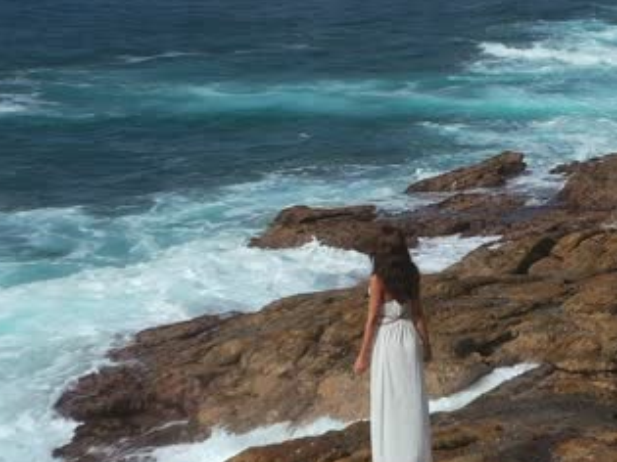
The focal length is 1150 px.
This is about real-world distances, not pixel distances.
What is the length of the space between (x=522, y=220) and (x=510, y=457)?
1600cm

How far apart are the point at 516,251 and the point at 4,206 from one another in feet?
57.9

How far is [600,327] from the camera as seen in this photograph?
50.7 ft

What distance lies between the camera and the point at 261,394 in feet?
58.0

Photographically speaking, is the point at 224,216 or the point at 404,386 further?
the point at 224,216

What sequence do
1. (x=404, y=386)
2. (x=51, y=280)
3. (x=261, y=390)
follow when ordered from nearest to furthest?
1. (x=404, y=386)
2. (x=261, y=390)
3. (x=51, y=280)

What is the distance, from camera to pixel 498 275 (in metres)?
19.9

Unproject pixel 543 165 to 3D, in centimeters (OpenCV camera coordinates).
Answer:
(687, -192, 3299)

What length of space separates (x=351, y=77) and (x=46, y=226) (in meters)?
26.8

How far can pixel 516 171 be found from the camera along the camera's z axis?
31.4m

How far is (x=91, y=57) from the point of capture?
65.4 metres

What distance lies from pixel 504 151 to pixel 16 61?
36808 millimetres

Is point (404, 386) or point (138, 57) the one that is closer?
point (404, 386)

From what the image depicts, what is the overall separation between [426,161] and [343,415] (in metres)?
20.3

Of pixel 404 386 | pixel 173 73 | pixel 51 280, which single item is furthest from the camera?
pixel 173 73

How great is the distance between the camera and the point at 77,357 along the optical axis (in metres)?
21.1

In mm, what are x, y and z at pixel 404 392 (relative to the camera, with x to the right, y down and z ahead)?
(816, 1360, 9664)

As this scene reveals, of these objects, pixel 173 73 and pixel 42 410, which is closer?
pixel 42 410

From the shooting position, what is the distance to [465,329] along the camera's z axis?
16.8 meters

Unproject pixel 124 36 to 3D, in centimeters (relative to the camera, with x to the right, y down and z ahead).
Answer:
(-1172, -1256, 7524)

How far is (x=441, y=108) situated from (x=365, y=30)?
98.3 feet

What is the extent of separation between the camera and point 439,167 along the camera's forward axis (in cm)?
3486

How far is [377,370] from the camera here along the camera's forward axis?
9.90m
